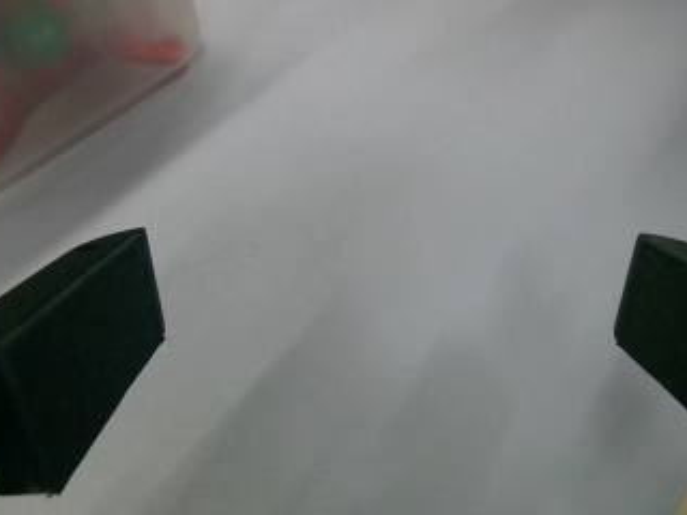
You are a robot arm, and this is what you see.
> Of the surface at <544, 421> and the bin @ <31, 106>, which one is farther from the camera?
bin @ <31, 106>
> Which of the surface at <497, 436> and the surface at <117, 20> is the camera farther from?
surface at <117, 20>
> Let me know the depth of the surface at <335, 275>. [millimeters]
145
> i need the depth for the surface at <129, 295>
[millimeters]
83
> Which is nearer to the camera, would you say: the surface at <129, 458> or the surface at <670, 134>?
surface at <129, 458>
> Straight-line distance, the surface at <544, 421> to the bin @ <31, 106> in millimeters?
190
